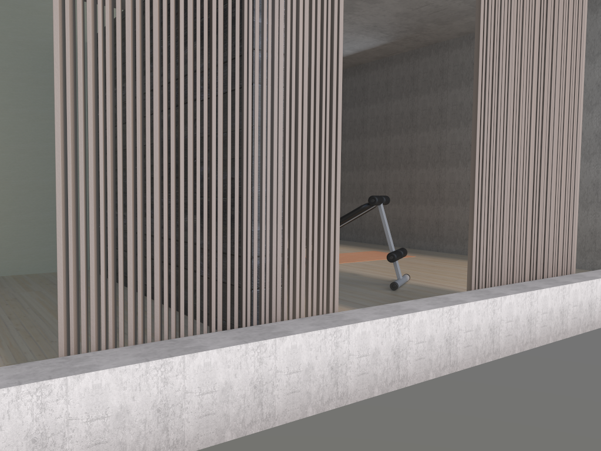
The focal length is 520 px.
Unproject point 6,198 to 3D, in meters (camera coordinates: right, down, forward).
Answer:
(-2.57, -0.23, 4.56)

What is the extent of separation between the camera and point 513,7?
9.31 ft

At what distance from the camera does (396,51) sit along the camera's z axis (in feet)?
24.1

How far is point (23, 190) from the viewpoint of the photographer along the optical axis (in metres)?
4.63

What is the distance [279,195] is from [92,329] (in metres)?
0.81

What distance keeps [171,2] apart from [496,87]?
5.99 feet

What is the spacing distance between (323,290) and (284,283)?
21 centimetres

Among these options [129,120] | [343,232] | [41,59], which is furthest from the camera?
[343,232]

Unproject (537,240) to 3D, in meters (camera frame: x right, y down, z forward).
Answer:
(1.43, 0.09, 3.13)

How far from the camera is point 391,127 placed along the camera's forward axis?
299 inches

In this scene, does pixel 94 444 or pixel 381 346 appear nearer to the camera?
pixel 94 444

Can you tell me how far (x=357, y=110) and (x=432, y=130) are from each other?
157 cm

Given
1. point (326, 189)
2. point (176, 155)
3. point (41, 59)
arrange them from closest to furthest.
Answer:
1. point (326, 189)
2. point (176, 155)
3. point (41, 59)

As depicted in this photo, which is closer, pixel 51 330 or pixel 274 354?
pixel 274 354

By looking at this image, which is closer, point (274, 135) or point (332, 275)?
point (274, 135)

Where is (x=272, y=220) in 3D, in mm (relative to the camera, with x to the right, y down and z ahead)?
(-110, -19, 2013)

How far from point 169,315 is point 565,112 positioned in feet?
9.00

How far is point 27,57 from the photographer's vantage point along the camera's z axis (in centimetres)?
459

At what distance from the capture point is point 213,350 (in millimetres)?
1642

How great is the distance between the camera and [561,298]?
2916 millimetres

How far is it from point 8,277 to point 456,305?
3.89 metres

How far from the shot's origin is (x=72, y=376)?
4.57 feet

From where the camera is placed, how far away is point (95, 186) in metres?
1.62
